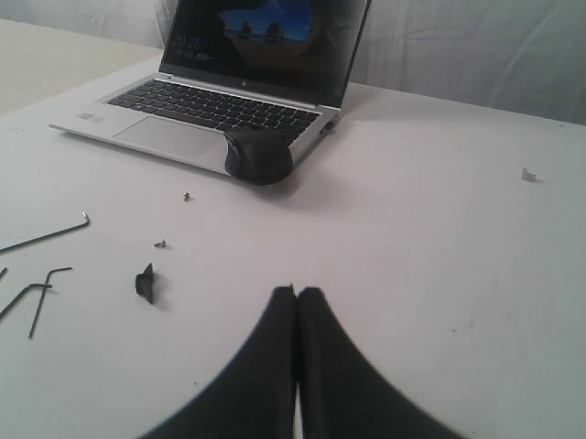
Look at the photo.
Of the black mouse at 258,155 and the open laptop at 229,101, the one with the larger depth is the open laptop.
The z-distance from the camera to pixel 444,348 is 0.31 m.
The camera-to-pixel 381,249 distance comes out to 0.39 m.
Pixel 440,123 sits 0.62 m from the camera.
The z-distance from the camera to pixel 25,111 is 0.60 m.
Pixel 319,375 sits 0.08 m from the camera.
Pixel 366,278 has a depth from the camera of 0.36 m.
